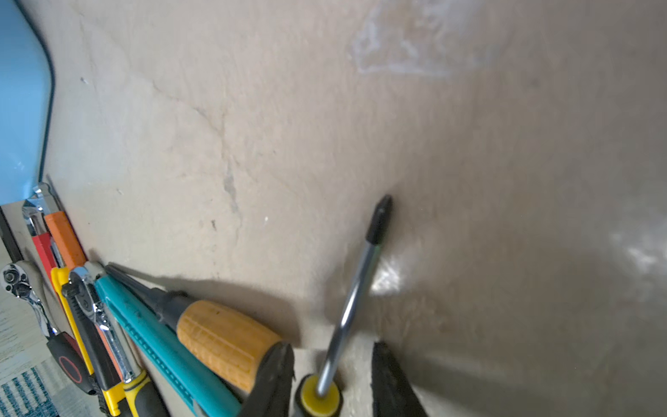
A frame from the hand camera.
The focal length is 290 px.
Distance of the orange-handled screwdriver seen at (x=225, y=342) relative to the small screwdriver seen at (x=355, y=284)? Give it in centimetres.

5.8 cm

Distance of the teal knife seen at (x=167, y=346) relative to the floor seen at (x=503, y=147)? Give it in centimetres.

18.4 cm

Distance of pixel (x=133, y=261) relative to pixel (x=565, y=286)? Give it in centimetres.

20.5 cm

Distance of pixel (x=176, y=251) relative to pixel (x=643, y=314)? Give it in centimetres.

16.6 cm

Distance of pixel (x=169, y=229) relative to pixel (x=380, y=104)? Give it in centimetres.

12.1 cm

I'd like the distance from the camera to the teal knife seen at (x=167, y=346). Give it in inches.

6.4 in

